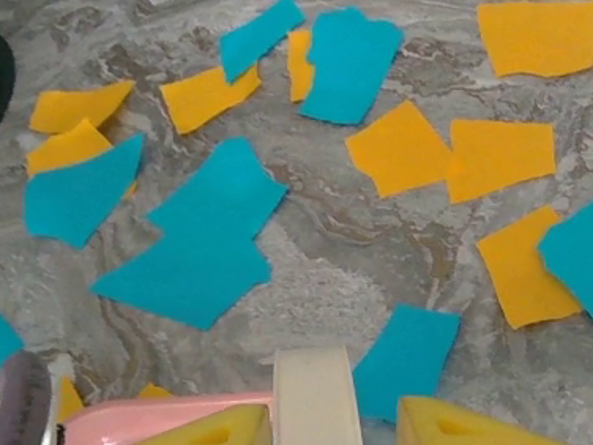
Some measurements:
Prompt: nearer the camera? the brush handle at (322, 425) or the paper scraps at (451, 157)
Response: the brush handle

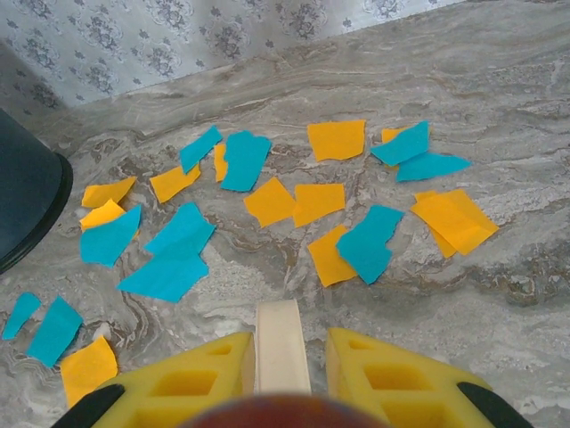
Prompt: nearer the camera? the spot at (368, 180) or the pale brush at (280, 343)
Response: the pale brush at (280, 343)

